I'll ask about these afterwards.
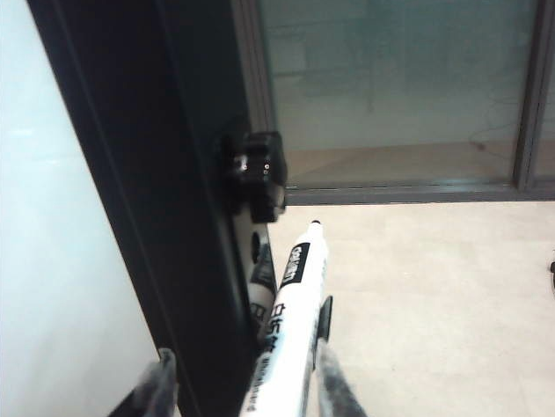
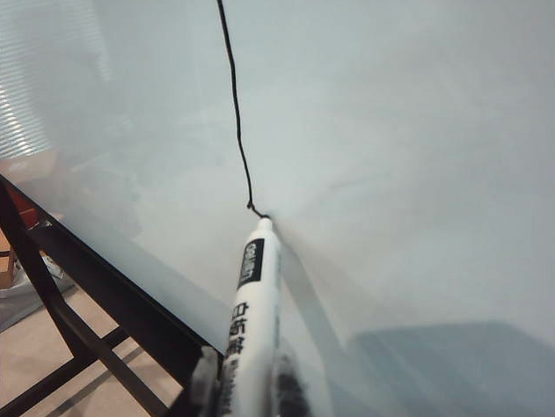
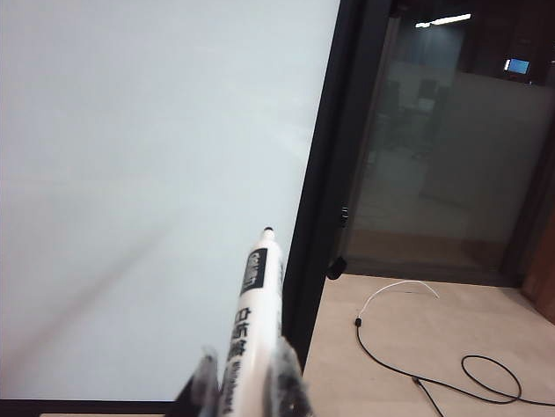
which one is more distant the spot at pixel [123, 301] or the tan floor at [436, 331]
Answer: The tan floor at [436, 331]
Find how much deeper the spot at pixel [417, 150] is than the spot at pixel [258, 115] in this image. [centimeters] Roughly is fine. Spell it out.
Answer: One hundred seventy-four centimetres
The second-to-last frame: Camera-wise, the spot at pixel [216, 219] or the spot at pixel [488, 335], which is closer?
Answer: The spot at pixel [488, 335]
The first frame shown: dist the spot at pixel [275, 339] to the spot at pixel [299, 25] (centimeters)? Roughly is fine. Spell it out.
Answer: One hundred fifty-five centimetres
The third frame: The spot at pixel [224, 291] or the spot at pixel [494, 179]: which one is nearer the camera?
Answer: The spot at pixel [224, 291]
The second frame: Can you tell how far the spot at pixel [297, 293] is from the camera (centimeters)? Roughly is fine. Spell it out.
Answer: Twenty-one centimetres
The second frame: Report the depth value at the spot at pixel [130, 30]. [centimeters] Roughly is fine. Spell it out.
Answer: Twenty-one centimetres
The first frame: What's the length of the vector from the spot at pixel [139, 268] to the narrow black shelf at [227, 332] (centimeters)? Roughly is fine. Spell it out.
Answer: Three centimetres
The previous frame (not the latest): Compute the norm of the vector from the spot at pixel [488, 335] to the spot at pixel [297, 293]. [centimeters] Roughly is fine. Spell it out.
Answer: Nine centimetres
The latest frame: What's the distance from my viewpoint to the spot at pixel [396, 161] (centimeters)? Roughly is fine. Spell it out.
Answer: Two hundred eight centimetres
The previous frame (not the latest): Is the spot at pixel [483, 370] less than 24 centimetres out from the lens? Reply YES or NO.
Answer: YES
